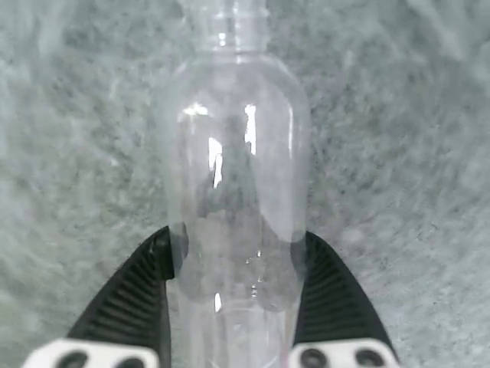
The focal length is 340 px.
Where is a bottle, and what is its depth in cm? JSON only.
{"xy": [233, 115], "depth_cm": 10.5}
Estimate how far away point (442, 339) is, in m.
0.157
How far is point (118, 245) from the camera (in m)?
0.131
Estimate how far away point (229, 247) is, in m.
0.120
